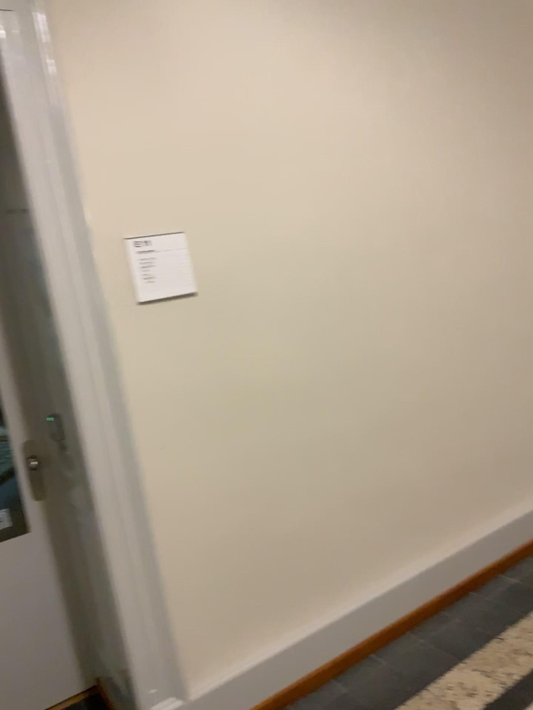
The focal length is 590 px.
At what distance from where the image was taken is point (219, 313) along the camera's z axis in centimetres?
206

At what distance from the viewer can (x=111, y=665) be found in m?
2.37

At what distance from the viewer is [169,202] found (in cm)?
197

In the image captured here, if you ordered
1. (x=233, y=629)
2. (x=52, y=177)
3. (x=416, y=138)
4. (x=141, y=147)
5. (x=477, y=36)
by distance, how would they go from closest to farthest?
(x=52, y=177)
(x=141, y=147)
(x=233, y=629)
(x=416, y=138)
(x=477, y=36)

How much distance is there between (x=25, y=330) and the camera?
231 cm

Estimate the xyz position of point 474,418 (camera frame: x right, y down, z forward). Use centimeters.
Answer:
(97, 33, 272)

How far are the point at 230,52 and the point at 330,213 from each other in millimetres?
681

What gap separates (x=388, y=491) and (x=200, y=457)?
88 cm

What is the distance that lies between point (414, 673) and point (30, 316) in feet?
6.47

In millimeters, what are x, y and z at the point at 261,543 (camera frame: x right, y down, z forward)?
(-15, 713, 2139)

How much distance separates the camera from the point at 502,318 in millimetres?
2836

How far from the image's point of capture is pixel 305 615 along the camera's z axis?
2.24 metres

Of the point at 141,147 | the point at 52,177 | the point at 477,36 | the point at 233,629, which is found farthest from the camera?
the point at 477,36

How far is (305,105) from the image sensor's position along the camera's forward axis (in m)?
2.26

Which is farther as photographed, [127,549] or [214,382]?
[214,382]

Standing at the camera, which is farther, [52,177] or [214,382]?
[214,382]

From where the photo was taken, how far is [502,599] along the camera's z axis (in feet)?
8.31

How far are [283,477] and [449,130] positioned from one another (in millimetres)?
1716

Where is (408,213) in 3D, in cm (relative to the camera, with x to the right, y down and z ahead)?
(61, -57, 252)

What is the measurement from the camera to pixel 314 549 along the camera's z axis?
7.41 feet

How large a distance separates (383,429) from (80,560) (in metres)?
1.35

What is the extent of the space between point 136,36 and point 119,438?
1290mm
